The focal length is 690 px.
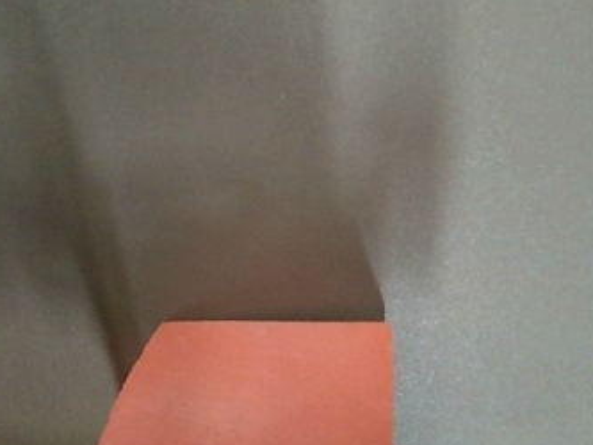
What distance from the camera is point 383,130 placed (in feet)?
0.548

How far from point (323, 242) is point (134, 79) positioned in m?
0.061

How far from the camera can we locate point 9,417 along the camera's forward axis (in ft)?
0.638

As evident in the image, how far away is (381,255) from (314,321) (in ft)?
0.084

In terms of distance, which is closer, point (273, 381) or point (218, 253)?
point (273, 381)

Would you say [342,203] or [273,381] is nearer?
[273,381]

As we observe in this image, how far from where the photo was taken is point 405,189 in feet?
0.565

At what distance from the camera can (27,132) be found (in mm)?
167

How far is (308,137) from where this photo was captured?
0.550 ft

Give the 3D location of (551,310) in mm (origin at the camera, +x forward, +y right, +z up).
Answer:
(184, 68, -24)

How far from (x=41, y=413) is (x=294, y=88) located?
116 millimetres

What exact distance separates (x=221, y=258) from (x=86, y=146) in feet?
0.142

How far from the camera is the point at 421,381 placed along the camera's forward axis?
19.1cm

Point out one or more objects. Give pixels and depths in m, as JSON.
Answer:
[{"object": "orange block", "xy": [250, 433], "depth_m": 0.136}]

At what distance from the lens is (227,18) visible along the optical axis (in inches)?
6.23

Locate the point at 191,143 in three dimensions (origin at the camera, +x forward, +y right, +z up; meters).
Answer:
(0.168, -0.025, 0.019)

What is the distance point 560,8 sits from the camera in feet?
0.518
